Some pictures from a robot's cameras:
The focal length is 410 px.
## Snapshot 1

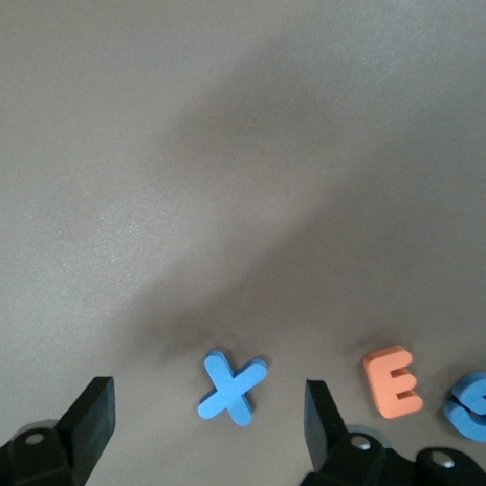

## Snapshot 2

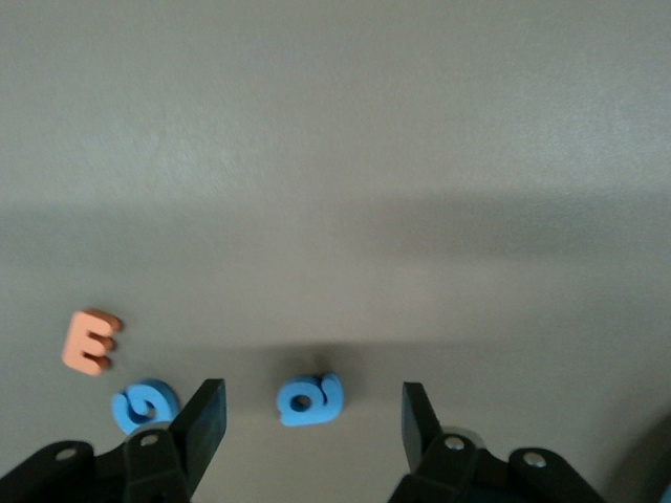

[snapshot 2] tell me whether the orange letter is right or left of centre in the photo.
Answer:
left
